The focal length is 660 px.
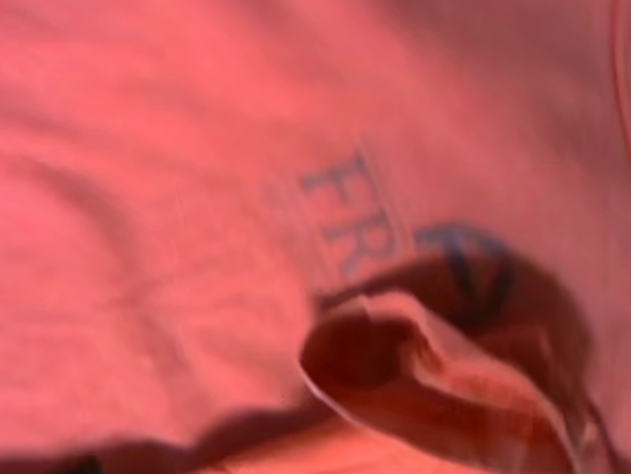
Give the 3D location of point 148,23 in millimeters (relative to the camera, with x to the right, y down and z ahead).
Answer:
(-50, -65, 216)

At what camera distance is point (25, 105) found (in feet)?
0.768

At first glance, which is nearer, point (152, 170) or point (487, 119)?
point (487, 119)

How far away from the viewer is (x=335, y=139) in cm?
21.5

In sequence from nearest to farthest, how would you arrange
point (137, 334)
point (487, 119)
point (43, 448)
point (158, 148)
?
point (487, 119)
point (158, 148)
point (137, 334)
point (43, 448)

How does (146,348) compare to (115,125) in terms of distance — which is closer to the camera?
(115,125)

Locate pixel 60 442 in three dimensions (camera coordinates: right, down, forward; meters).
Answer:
(-0.099, 0.082, 0.278)

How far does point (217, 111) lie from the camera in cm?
22.1

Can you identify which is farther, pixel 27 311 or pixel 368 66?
pixel 27 311

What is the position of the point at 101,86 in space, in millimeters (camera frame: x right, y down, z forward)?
(-66, -47, 226)

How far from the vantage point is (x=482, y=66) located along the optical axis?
7.79 inches

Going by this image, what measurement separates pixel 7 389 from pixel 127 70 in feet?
0.445

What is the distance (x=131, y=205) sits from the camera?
0.779 ft

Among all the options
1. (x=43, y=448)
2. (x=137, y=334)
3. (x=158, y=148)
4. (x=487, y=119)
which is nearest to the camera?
(x=487, y=119)

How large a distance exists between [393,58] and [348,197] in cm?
4.7

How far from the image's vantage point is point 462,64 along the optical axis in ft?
0.653

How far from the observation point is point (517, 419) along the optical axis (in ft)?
0.708

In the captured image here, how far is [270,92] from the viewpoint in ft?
0.705

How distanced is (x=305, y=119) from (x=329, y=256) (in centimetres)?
4.6

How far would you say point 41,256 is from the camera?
0.252 meters

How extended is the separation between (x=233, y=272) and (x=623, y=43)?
0.147m

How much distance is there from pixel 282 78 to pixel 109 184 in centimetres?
7.1
